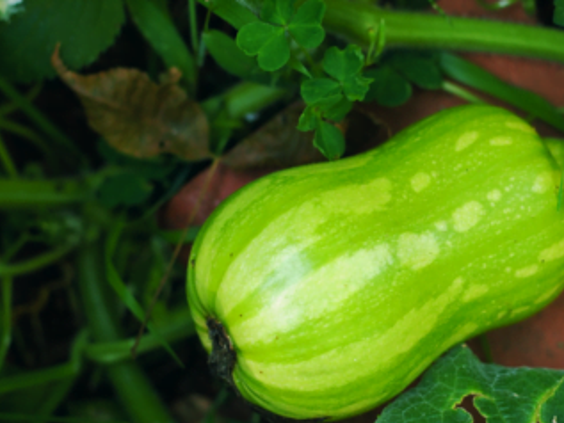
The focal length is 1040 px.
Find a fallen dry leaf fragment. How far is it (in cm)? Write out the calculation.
Location: (139, 111)
Edge pixels: (52, 64), (207, 143)
Size in the image = sqrt((207 - 52)**2 + (143 - 64)**2) = 174 px
Physical size ~ 8.6 cm
Depth = focal length * physical size / size in the image = 1040 * 8.6 / 174 = 51.4 cm
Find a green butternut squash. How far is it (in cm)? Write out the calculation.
Location: (379, 262)
Edge pixels: (205, 343), (561, 176)
Size in the image = sqrt((561 - 205)**2 + (343 - 176)**2) = 393 px
Physical size ~ 16.9 cm
Depth = focal length * physical size / size in the image = 1040 * 16.9 / 393 = 44.7 cm
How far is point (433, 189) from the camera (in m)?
0.453
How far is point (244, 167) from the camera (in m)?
0.518
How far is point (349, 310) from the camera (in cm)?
43.0
